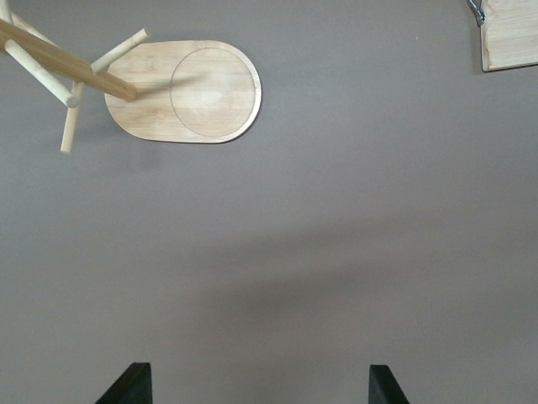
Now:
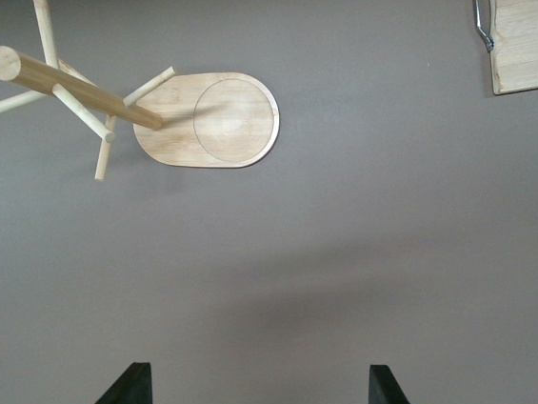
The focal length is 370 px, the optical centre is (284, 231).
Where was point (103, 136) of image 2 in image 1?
[65, 101]
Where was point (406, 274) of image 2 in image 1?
[389, 255]
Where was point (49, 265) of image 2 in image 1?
[16, 245]
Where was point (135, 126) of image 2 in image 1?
[107, 96]
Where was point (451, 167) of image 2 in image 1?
[438, 146]
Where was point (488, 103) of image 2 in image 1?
[477, 80]
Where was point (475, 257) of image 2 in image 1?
[459, 238]
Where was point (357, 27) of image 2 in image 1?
out of view
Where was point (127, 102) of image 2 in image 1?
[95, 68]
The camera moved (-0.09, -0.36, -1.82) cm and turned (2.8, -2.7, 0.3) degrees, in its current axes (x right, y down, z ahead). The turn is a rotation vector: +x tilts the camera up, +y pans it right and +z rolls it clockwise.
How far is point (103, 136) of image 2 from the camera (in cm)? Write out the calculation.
In image 1: (65, 101)
Lens distortion: small
Without the rotation = (65, 101) rotated by (-2.8, 2.7, -0.3) degrees = (90, 125)
Disparity in x = 90 - 103 = -13 px
Pixels from centre = 90 - 284 = -194 px
Depth = (focal length * move right - pixels from centre * move ahead) / disparity = (370 * (-0.09) - (-194) * (-1.82)) / (-13) = (-33.3 - 353.08) / (-13) = -386.38 / (-13) = 29.7 cm
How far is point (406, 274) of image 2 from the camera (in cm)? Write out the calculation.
In image 1: (389, 255)
Lens distortion: small
Without the rotation = (389, 255) rotated by (-2.8, 2.7, -0.3) degrees = (409, 273)
Disparity in x = 409 - 406 = 3 px, too small to triangulate
Estimated depth: about 57.2 cm
